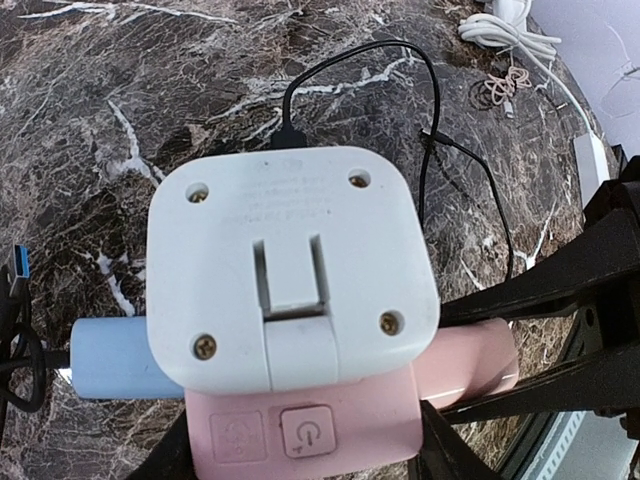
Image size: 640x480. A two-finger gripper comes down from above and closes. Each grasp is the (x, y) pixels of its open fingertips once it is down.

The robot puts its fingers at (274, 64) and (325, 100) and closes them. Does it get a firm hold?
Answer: Yes

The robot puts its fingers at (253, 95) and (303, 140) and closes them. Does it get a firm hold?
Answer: Yes

